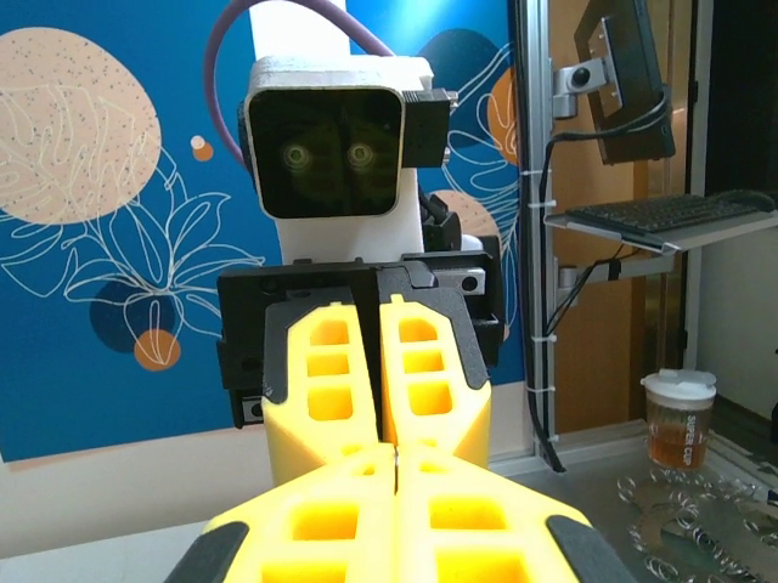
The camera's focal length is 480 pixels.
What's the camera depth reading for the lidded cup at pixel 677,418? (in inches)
about 27.2 inches
